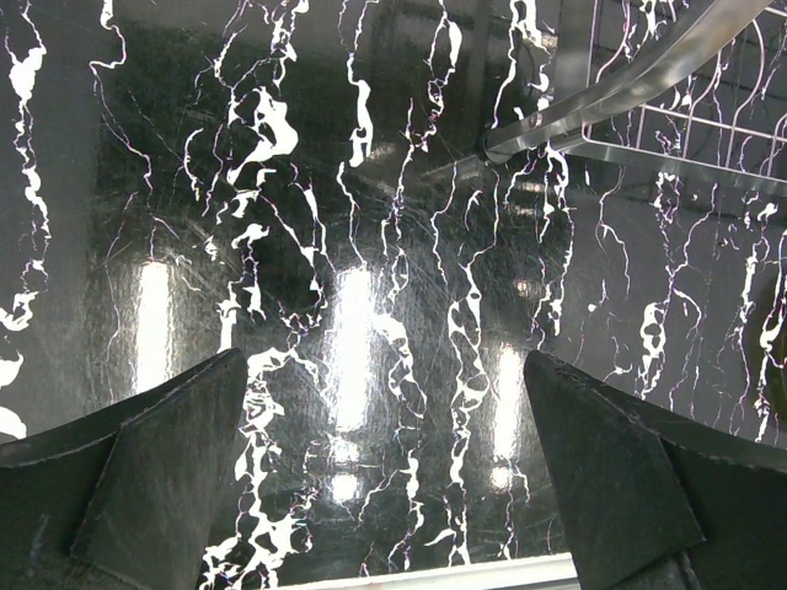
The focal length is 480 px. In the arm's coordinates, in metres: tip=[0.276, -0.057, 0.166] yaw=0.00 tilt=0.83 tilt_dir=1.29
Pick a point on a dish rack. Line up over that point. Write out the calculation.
Dish rack: at (690, 55)
Where the gripper would land: (317, 310)
Gap right in the picture ≈ 0.116 m
Gap up in the picture ≈ 0.109 m
Picture right, in the arm's axes = (cos(yaw), sin(yaw)) = (cos(0.00), sin(0.00)) = (1.000, 0.000)
Picture up, in the arm's axes = (-sin(yaw), cos(yaw)) = (0.000, 1.000)
Move = gap right × picture right + gap up × picture up = 0.116 × (1.000, 0.000) + 0.109 × (0.000, 1.000) = (0.116, 0.109) m
New position = tip + move = (0.276, -0.057) + (0.116, 0.109) = (0.392, 0.052) m
Distance to move = √(0.116² + 0.109²) = 0.159 m
Lined up before the move (within 0.02 m)? 0.159 ≥ 0.02, so no
